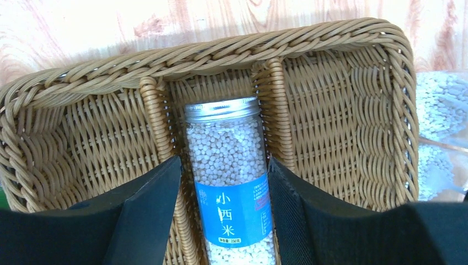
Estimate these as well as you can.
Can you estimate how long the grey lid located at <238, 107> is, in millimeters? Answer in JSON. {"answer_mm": 52}
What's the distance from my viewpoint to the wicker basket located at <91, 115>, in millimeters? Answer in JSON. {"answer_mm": 202}
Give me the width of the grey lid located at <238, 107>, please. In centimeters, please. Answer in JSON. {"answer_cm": 1.2}
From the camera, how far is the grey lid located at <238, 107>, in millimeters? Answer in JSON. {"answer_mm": 162}
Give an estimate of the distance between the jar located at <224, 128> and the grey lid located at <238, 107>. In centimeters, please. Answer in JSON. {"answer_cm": 1.7}
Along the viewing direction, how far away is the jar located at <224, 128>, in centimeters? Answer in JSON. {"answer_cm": 16.2}
